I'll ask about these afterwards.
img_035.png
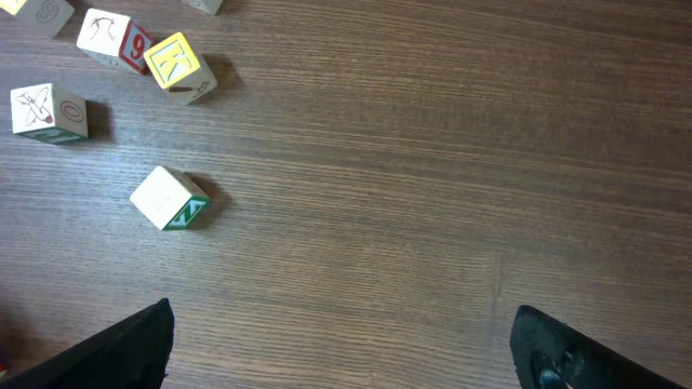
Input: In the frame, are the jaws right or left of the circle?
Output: right
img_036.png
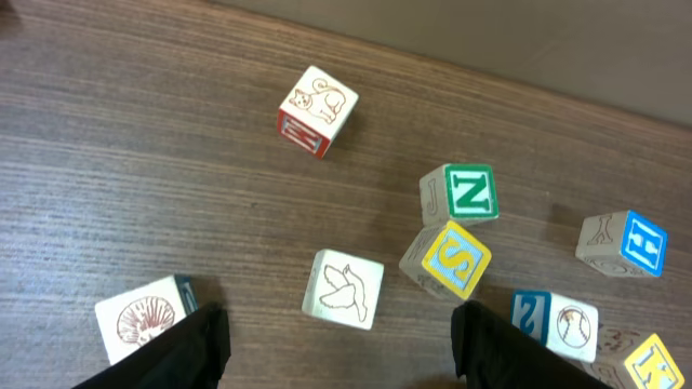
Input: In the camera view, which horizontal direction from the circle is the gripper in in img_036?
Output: left
